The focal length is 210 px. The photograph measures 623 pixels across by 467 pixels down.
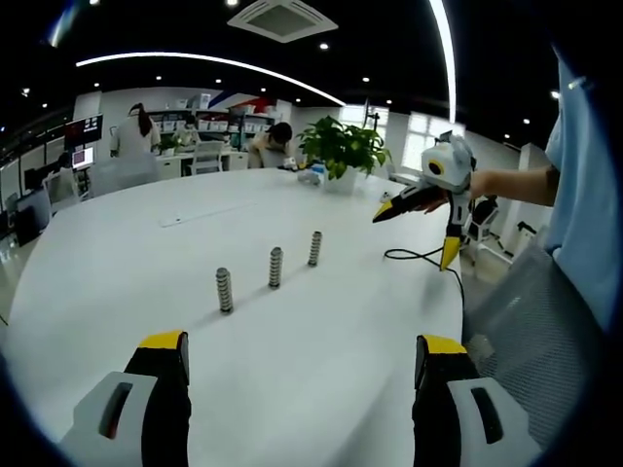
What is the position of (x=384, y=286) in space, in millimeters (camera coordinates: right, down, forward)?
(121, 70, 301)

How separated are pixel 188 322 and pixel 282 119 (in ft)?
23.05

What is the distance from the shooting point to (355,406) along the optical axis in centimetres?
13.3

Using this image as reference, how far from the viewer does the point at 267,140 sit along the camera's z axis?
1.56m

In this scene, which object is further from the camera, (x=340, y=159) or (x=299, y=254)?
(x=340, y=159)

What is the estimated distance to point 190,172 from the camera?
2564 millimetres

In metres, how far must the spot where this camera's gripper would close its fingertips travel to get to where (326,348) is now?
0.09

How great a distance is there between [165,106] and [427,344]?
6.05 m

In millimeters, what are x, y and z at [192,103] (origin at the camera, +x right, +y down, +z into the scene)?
(-2988, -3623, 3852)

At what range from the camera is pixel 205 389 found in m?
0.13

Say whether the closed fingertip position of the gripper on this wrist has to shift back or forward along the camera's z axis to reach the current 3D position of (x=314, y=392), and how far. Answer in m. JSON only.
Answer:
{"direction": "forward", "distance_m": 0.029}

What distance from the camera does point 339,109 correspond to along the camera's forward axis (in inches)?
208.53

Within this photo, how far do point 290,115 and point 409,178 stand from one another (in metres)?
4.95

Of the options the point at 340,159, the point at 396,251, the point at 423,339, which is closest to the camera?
the point at 423,339

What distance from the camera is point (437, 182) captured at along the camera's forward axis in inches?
10.64

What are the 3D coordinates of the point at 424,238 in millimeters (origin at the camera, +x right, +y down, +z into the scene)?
(340, -9, 521)

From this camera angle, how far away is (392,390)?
0.15 m

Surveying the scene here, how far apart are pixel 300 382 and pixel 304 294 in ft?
0.41

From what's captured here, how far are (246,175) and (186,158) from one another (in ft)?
6.98

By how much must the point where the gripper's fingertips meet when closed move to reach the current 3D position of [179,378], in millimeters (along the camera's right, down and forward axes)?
(-55, -3, -58)

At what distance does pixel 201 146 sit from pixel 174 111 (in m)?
2.98

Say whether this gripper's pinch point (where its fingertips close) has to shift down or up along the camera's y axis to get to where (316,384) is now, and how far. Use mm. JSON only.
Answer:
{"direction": "down", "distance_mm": 70}

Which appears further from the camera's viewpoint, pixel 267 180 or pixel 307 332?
pixel 267 180

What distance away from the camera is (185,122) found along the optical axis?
393.8 cm

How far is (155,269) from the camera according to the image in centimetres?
25.5

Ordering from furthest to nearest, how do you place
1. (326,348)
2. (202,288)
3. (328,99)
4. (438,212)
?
1. (328,99)
2. (438,212)
3. (202,288)
4. (326,348)

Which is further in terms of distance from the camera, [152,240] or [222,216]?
[222,216]
